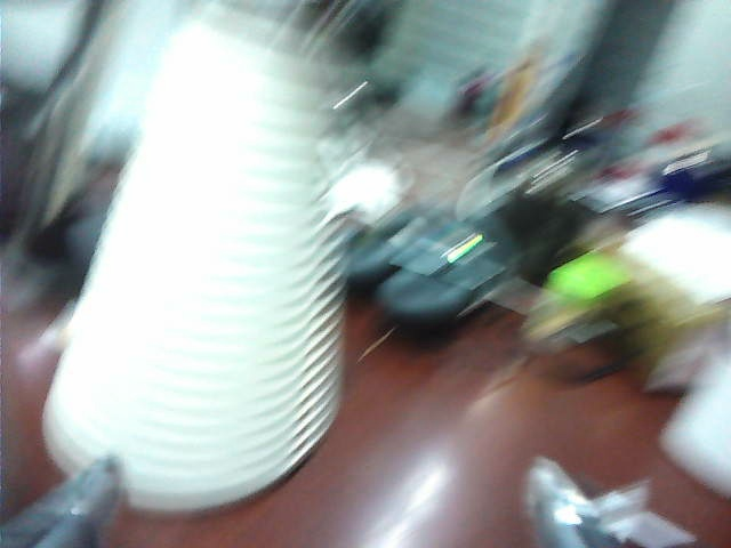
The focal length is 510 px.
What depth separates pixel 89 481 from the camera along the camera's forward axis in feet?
0.325

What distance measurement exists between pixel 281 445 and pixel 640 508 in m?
0.263

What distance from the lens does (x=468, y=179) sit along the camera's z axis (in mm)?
999

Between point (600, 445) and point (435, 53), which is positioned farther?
point (435, 53)

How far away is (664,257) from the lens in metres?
0.575

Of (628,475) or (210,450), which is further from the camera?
(628,475)

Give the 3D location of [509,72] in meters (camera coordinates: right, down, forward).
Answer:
(0.399, -0.596, 1.516)

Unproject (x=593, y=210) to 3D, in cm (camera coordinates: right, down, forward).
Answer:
(26.0, -7.8, 61.3)

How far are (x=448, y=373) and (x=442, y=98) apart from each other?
4.206ft

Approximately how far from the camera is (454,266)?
1.850 ft

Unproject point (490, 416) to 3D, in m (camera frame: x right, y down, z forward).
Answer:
(0.094, 0.112, 0.415)

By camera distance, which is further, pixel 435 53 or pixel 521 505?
pixel 435 53

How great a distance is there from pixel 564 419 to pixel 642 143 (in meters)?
1.230

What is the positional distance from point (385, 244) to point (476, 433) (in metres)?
0.203

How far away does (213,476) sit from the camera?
270 millimetres

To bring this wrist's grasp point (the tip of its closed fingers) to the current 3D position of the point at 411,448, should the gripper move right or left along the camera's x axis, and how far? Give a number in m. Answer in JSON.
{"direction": "right", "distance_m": 0.038}

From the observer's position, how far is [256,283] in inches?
9.99

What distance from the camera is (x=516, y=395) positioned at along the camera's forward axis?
44.8 cm

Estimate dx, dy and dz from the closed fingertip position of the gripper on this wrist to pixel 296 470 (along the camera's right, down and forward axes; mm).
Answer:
(-37, 77, 207)

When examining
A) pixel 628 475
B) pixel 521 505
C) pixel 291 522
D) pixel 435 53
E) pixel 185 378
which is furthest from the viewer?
pixel 435 53

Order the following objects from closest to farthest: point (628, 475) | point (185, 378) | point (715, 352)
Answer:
1. point (185, 378)
2. point (628, 475)
3. point (715, 352)

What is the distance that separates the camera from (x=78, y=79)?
0.370 m

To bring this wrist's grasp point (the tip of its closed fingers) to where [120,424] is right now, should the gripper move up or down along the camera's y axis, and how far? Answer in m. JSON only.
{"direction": "down", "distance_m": 0.032}

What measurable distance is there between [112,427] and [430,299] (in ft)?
0.869

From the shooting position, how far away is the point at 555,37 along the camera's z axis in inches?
58.03

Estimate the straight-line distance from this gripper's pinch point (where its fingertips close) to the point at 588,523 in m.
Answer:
0.054

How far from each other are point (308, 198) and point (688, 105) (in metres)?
1.437
